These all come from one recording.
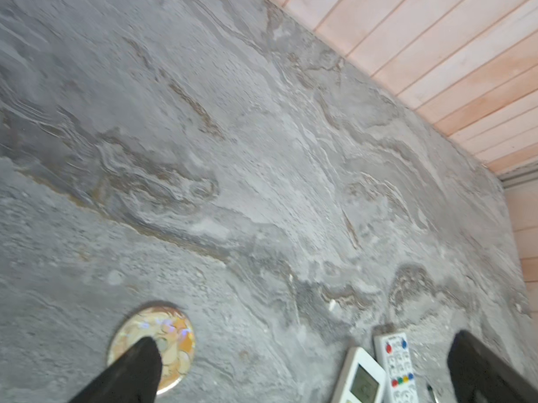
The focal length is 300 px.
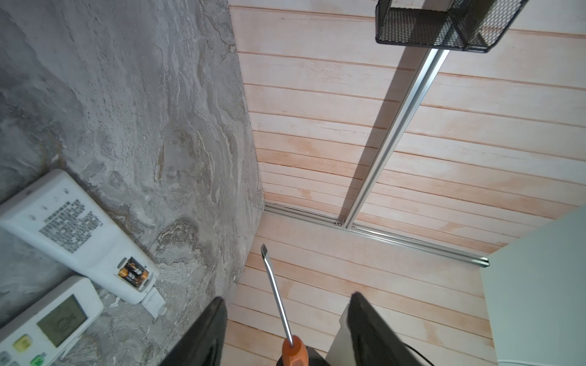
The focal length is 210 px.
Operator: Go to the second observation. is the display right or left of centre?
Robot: left
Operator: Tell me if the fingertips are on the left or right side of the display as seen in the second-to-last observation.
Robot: left
